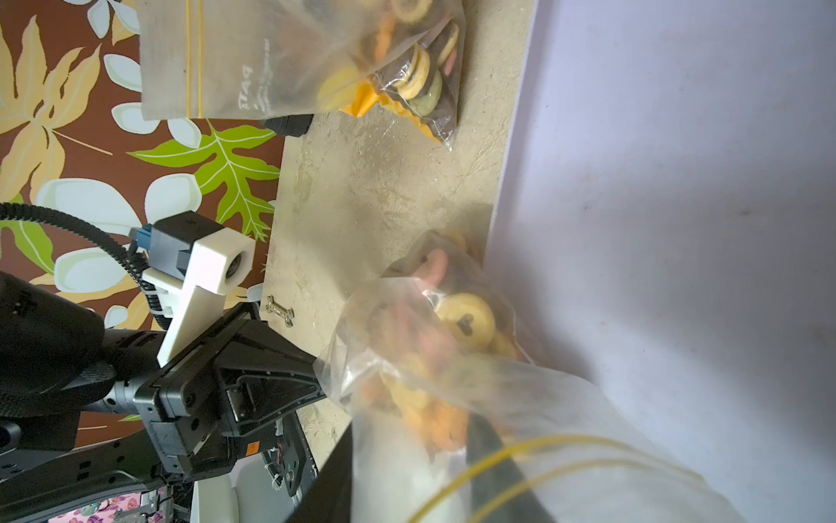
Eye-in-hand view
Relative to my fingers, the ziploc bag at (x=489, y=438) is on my right.
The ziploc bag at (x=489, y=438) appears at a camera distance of 3 inches.
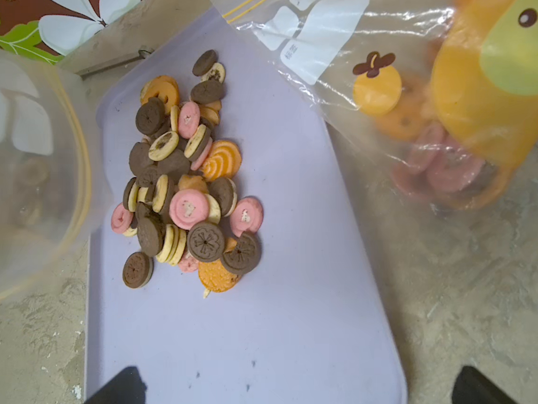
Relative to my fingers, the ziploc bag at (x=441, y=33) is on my right.
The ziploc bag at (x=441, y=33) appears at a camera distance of 6 inches.
